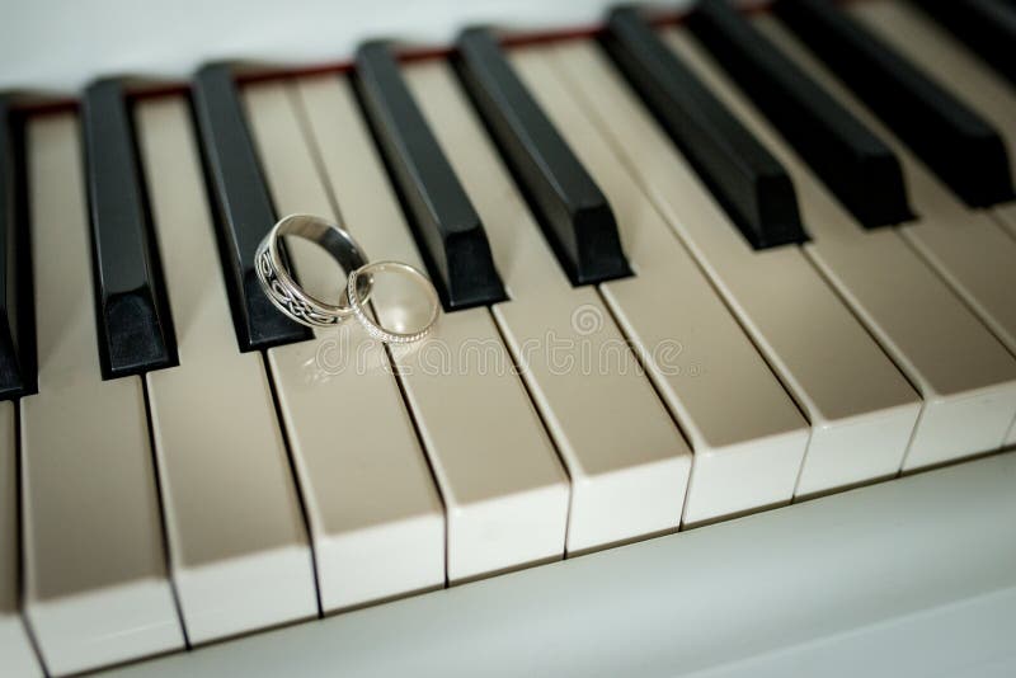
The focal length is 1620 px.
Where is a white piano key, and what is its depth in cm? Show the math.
Location: (216, 420)
Edge pixels: (159, 100), (250, 630)
Size in pixels = √((250 - 159)² + (630 - 100)²) = 538 px
Physical size ≈ 10.5 cm
Distance from the camera = focal length × physical size / size in pixels = 1620 × 10.5 / 538 = 31.6 cm
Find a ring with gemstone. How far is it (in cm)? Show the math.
Location: (370, 321)
Edge pixels: (349, 278), (433, 324)
Size in pixels = √((433 - 349)² + (324 - 278)²) = 96 px
Physical size ≈ 2.0 cm
Distance from the camera = focal length × physical size / size in pixels = 1620 × 2.0 / 96 = 33.8 cm
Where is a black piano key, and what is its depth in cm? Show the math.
Location: (122, 243)
Edge pixels: (102, 80), (140, 372)
Size in pixels = √((140 - 102)² + (372 - 80)²) = 294 px
Physical size ≈ 6.3 cm
Distance from the camera = focal length × physical size / size in pixels = 1620 × 6.3 / 294 = 34.7 cm
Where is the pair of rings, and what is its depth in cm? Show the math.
Location: (353, 285)
Edge pixels: (258, 248), (436, 321)
Size in pixels = √((436 - 258)² + (321 - 248)²) = 192 px
Physical size ≈ 4.1 cm
Distance from the camera = focal length × physical size / size in pixels = 1620 × 4.1 / 192 = 34.6 cm
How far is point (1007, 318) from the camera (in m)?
0.352
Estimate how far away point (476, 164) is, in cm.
38.8
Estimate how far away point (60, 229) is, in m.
0.365
